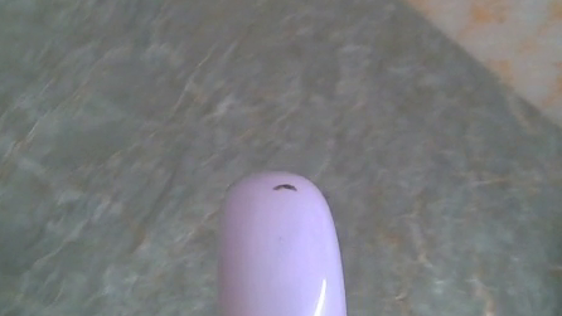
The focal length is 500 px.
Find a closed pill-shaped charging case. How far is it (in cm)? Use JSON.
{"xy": [284, 290], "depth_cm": 7.0}
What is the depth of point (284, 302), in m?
0.070
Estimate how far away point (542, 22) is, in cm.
59.9
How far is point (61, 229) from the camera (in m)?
0.275
